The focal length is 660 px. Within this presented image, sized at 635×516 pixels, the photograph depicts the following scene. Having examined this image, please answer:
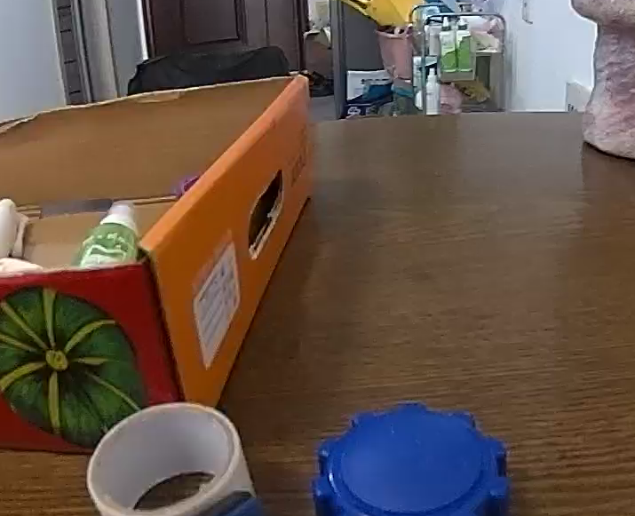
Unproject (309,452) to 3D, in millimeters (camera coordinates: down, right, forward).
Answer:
(60, -4, 202)

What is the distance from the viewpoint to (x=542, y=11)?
5.023ft

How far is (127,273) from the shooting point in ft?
0.566

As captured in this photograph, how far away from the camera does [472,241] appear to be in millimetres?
321

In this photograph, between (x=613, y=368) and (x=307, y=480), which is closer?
(x=307, y=480)

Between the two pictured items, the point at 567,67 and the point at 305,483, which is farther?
the point at 567,67

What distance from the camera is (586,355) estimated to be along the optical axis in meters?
0.227

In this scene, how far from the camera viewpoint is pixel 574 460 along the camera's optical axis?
0.181 meters

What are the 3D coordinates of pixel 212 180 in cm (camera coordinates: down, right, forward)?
(-2.6, -3.5, 21.7)

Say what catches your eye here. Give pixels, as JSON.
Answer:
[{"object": "tape ring", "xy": [169, 469]}]

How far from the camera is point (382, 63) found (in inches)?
112.73

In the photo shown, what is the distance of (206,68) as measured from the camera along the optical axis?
1.699m

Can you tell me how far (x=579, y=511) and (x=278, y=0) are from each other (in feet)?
15.277

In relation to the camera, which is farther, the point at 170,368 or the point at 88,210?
the point at 88,210

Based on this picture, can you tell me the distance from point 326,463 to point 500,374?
80mm

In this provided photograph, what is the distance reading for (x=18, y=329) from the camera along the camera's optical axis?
18.5 cm

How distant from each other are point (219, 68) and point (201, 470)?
1.602 meters

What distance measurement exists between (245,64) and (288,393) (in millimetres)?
1525
